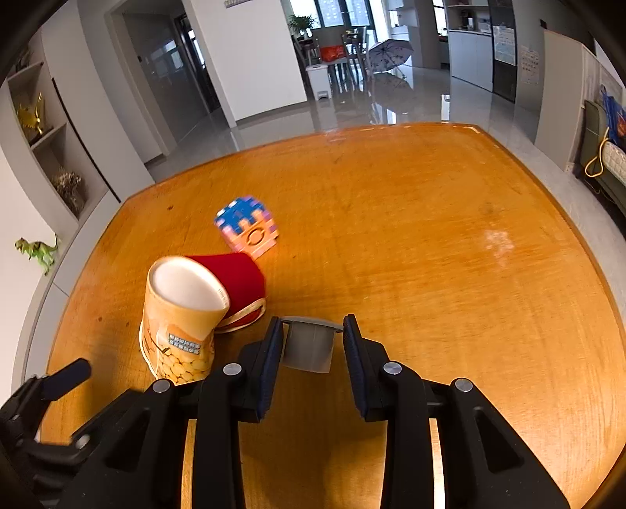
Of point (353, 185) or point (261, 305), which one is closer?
point (261, 305)

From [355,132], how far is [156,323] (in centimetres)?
35.5

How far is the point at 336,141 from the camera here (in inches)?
12.34

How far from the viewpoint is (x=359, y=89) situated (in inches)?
89.87

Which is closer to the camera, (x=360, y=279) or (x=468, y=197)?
(x=360, y=279)

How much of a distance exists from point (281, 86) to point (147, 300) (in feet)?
7.644

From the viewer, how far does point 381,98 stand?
1.919 metres

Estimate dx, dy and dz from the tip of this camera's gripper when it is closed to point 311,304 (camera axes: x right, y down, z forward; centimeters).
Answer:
(-0.2, -0.9, 3.3)

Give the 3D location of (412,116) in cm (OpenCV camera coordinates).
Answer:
(76.4, -113.4, 148.2)

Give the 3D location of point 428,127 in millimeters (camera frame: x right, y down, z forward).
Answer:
(185, -218, 308)

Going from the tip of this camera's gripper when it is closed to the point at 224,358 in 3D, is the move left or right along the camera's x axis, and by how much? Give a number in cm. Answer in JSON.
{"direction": "left", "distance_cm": 6.2}

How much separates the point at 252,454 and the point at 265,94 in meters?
2.403

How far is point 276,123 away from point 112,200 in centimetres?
139.7

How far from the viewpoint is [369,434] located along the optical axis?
103mm

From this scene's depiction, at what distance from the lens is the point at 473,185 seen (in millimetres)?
205

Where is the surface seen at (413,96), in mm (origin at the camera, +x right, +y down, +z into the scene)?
(1050, -1750, 1902)

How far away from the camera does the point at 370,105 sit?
1.752 meters

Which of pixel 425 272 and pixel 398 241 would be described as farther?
pixel 398 241

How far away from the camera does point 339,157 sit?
0.281 metres

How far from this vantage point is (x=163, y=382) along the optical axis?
64 mm

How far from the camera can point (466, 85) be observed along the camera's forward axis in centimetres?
218.8

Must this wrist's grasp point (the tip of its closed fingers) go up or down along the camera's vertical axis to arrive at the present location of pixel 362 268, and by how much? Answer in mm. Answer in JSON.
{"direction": "up", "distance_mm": 33}

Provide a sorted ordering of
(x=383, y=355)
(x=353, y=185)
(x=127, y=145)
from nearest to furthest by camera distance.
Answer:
(x=383, y=355), (x=353, y=185), (x=127, y=145)

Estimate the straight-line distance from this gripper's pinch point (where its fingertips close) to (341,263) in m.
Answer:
0.065

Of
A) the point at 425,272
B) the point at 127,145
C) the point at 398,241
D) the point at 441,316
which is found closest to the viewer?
the point at 441,316

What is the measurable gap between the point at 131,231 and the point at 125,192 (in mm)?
1140

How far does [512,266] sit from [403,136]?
0.242 meters
